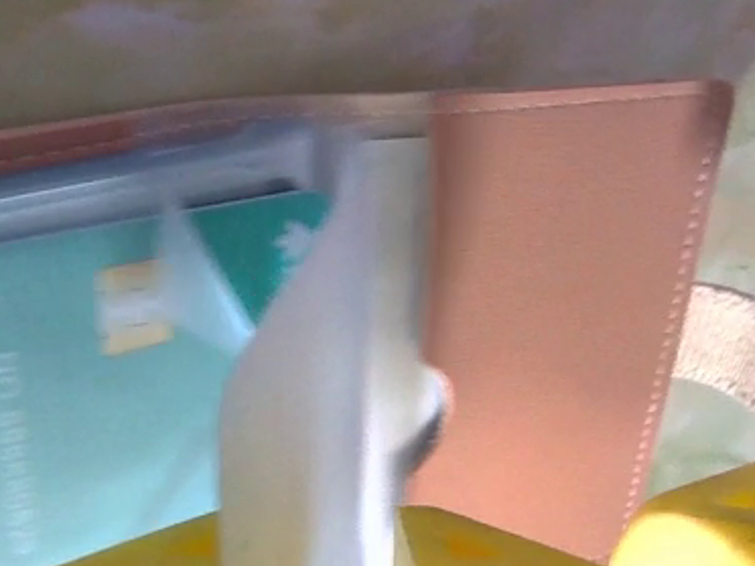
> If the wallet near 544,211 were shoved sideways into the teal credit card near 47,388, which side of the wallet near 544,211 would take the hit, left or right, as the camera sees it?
left
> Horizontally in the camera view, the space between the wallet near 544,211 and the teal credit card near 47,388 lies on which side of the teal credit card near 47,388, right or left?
right
